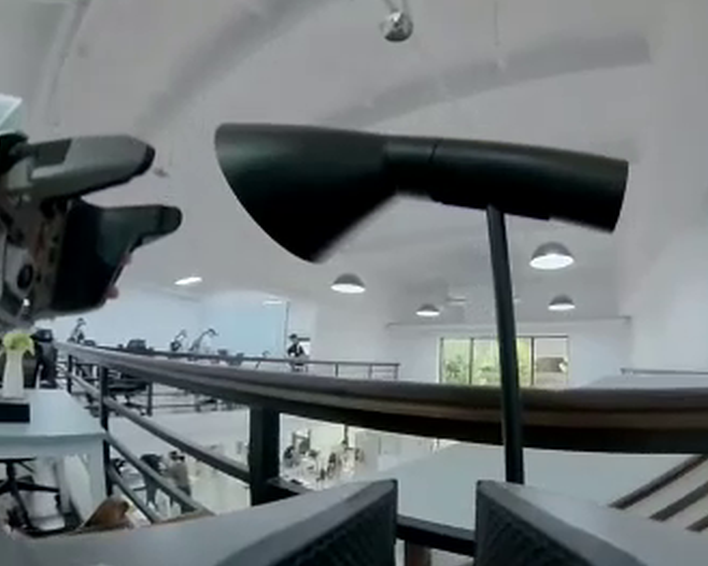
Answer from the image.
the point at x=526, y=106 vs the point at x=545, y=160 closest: point at x=545, y=160
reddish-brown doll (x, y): Not visible
